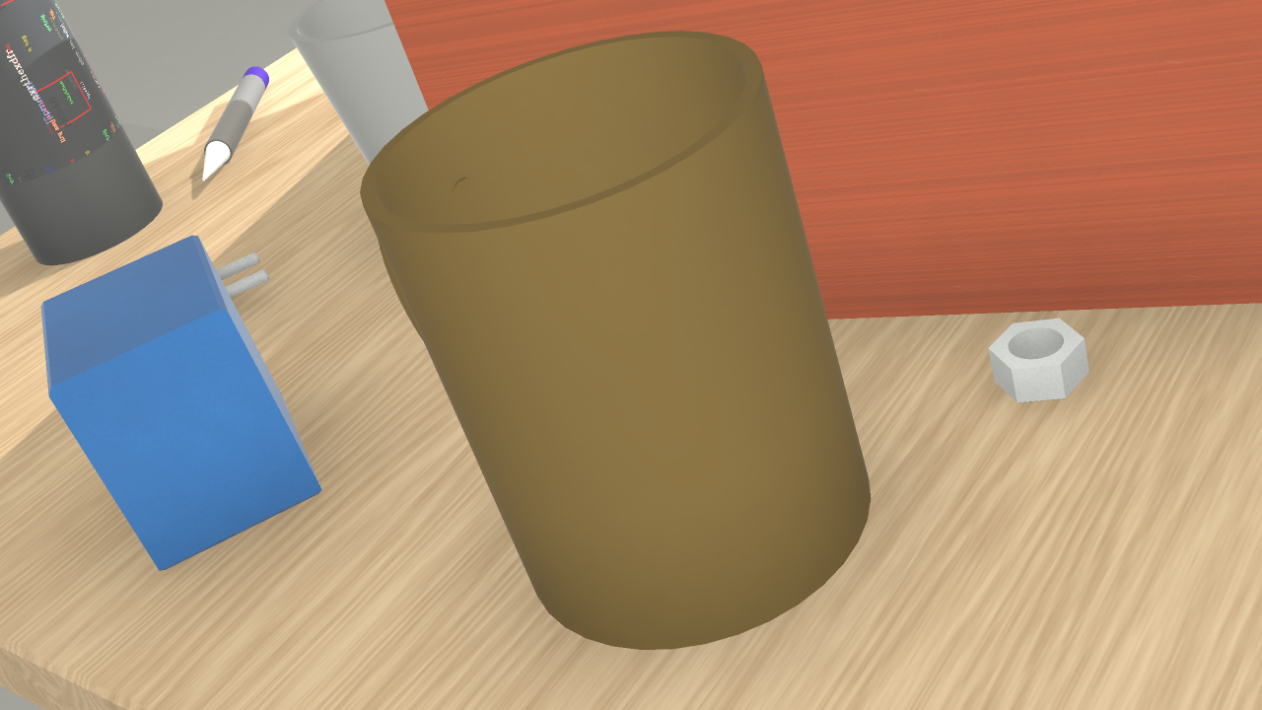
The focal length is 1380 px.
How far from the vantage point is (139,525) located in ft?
1.206

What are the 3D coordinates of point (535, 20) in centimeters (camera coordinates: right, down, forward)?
(-2.5, -8.7, 36.1)

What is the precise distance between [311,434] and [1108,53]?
0.246m

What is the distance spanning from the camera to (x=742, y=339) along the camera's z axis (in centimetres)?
26.4

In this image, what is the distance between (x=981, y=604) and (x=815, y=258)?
0.123m

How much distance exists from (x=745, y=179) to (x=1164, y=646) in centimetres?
11.7

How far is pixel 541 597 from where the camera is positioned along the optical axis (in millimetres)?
314

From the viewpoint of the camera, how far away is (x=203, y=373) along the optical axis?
14.09 inches

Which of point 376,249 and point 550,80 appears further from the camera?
point 376,249

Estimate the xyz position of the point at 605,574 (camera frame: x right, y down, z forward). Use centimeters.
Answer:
(-0.5, 4.6, 28.7)

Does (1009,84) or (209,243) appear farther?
(209,243)

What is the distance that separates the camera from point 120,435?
356 mm

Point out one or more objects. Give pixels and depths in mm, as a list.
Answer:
- marker (235, 119): 660 mm
- block (174, 402): 358 mm

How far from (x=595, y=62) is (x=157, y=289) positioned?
5.81 inches

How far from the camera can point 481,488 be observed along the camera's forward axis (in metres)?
0.366

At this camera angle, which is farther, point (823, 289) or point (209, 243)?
point (209, 243)

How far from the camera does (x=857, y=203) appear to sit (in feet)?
1.177

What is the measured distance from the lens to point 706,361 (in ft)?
0.855
